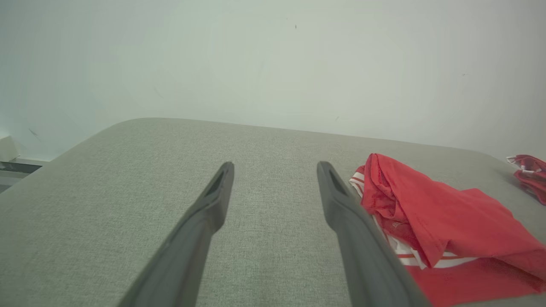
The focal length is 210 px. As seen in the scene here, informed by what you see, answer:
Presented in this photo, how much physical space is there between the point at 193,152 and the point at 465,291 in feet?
1.288

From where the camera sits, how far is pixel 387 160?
28.4 centimetres

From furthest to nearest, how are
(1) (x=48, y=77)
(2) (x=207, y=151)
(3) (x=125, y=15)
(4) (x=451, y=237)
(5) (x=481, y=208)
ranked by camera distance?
1. (1) (x=48, y=77)
2. (3) (x=125, y=15)
3. (2) (x=207, y=151)
4. (5) (x=481, y=208)
5. (4) (x=451, y=237)

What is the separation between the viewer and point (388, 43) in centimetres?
59.5

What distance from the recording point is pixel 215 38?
1.867ft

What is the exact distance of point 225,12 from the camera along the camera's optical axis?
54.2cm

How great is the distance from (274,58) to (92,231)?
0.579m

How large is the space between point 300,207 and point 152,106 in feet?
2.027

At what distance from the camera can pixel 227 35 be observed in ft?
1.862

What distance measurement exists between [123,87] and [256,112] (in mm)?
417

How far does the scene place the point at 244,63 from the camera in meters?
0.603

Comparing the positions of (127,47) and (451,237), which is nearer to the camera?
(451,237)

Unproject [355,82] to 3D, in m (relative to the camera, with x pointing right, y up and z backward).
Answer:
(0.257, 0.253, -0.645)

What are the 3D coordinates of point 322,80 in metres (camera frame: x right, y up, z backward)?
(0.151, 0.255, -0.639)

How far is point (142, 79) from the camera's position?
608mm

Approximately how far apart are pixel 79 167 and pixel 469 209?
51.6 cm

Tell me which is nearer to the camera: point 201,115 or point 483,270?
point 483,270

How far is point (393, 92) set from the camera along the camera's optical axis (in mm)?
667

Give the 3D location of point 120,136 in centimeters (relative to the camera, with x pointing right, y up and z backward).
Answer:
(-30.2, 5.2, -39.5)

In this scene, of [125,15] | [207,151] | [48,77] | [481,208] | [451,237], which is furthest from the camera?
[48,77]

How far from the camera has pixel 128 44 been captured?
0.562 m

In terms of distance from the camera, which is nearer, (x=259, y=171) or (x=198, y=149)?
(x=259, y=171)

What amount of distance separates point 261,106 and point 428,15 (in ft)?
1.804
